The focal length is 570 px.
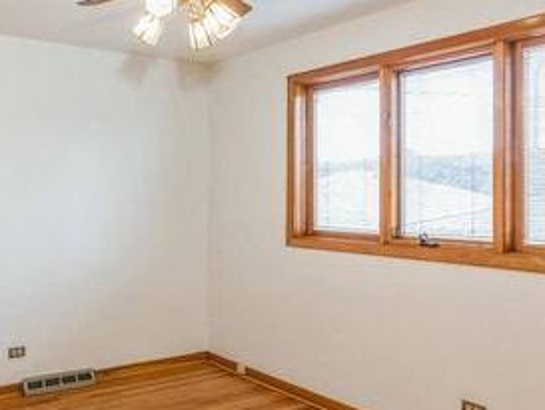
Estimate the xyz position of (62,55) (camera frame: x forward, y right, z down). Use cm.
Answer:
(388, -152, -109)

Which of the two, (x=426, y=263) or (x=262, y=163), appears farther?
(x=262, y=163)

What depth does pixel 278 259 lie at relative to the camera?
4276mm

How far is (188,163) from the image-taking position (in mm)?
4692

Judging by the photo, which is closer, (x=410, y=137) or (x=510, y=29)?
(x=510, y=29)

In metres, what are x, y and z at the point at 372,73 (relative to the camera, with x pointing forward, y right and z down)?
(3.82, 0.58, -0.83)

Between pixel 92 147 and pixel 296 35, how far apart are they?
64.9 inches

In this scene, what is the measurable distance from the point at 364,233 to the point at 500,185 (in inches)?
37.1

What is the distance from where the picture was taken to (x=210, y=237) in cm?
483

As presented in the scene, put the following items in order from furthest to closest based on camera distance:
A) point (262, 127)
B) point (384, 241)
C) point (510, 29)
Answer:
point (262, 127)
point (384, 241)
point (510, 29)

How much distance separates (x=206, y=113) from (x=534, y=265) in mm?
2692

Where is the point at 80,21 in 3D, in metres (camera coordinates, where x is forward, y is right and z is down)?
(3.39, -1.20, -1.16)

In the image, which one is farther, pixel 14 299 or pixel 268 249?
pixel 268 249

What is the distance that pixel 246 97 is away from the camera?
4.49m

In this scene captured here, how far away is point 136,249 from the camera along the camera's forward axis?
4.37m

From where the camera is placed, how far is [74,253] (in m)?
3.98

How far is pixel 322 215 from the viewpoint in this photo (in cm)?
423

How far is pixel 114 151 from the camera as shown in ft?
13.8

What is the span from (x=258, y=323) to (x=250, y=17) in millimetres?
2220

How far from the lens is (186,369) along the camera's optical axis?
15.1ft

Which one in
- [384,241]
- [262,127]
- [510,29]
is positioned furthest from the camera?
[262,127]

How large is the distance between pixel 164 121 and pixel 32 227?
1389 millimetres

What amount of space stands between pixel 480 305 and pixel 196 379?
214 cm
